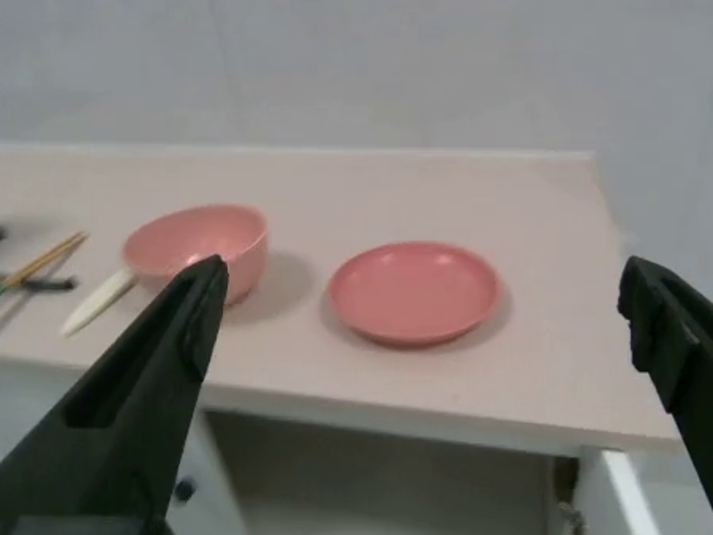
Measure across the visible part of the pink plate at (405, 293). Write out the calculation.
True span ≈ 16.6 cm
Opposite edges: (329, 293), (498, 293)
Span in the image = 498 − 329 = 169 px
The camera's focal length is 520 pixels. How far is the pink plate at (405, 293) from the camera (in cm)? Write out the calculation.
Distance = focal length × true span ÷ span in the image = 520 × 16.6 ÷ 169 = 51.1 cm
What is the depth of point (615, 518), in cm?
36.5
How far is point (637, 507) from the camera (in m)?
0.349
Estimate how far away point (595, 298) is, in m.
0.509
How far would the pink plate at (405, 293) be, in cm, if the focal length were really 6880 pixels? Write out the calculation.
Distance = focal length × true span ÷ span in the image = 6880 × 16.6 ÷ 169 = 675.8 cm
